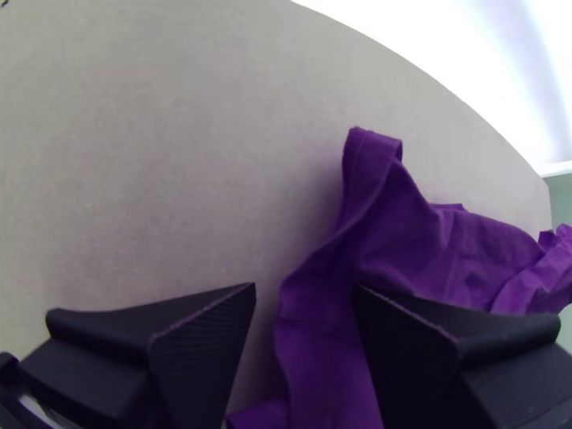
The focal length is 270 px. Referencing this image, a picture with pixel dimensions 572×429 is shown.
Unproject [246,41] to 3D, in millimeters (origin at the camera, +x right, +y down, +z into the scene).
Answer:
(-23, -96, 129)

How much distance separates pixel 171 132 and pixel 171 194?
2.7cm

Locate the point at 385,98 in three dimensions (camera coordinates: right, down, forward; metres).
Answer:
(0.072, -0.085, 0.178)

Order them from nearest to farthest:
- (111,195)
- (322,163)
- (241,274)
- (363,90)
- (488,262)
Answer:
(111,195) → (241,274) → (322,163) → (363,90) → (488,262)

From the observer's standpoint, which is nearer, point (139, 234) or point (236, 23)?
point (139, 234)

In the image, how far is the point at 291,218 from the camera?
0.132 metres

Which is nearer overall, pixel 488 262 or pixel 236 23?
pixel 236 23

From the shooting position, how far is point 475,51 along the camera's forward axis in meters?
0.254

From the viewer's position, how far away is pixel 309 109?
0.144 m

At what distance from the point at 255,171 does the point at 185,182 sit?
33 mm

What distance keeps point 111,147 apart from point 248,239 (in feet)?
0.239

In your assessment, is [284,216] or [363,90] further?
[363,90]

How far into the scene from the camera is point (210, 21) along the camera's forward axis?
120 mm

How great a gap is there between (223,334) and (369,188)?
7.4 centimetres

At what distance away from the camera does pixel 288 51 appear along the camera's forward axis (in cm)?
14.2

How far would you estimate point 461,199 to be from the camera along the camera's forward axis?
0.218m

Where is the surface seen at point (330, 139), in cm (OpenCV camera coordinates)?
(2.5, -4.2, 14.9)

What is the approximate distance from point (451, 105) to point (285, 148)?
0.217m

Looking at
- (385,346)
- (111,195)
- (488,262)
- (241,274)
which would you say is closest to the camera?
(385,346)

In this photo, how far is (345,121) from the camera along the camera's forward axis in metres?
0.155

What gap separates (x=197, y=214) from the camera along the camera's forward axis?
0.365 ft

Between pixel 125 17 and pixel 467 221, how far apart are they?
254mm

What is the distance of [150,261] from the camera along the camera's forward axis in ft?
0.327
